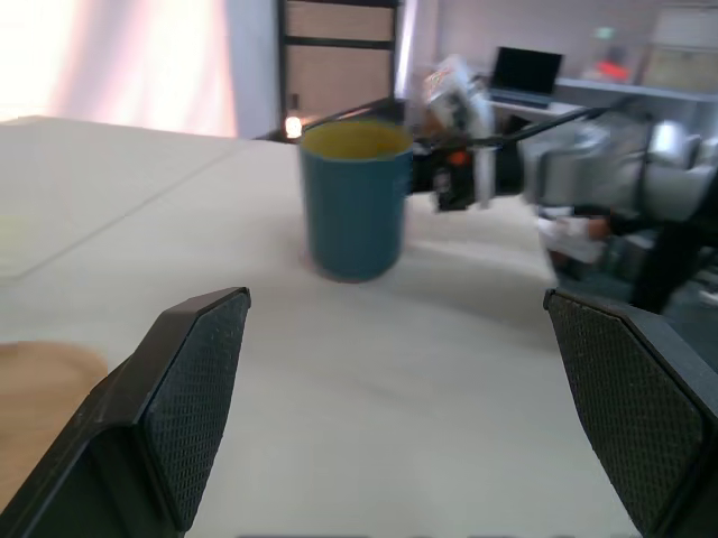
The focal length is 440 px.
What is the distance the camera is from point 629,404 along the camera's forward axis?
0.232 ft

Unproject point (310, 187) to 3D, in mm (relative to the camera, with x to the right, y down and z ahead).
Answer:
(-35, -61, 326)

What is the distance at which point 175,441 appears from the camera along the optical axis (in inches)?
2.55

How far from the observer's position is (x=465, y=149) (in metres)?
0.326

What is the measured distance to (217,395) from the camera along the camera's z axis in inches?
3.11

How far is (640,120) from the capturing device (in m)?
0.313

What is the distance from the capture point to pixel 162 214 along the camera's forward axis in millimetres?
436

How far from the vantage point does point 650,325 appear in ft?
0.242

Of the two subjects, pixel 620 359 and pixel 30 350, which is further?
pixel 30 350

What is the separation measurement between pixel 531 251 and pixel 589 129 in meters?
0.115

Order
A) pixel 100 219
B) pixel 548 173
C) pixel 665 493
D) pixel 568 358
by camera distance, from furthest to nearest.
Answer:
pixel 100 219
pixel 548 173
pixel 568 358
pixel 665 493

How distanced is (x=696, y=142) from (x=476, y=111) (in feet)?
0.535

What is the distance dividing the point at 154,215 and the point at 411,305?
27.9 cm

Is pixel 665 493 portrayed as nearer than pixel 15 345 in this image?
Yes

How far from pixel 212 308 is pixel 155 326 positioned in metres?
0.011

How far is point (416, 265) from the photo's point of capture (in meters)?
0.364

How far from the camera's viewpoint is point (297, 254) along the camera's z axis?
37.4 centimetres

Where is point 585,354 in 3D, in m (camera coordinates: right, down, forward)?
(0.043, 0.016, 0.083)

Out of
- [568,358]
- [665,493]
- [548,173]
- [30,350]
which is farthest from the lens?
[548,173]

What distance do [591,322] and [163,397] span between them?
0.246ft

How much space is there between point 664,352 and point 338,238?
27.3 centimetres

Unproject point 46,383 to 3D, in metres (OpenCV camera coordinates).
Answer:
(-0.161, 0.059, 0.224)

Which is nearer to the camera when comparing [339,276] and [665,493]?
[665,493]
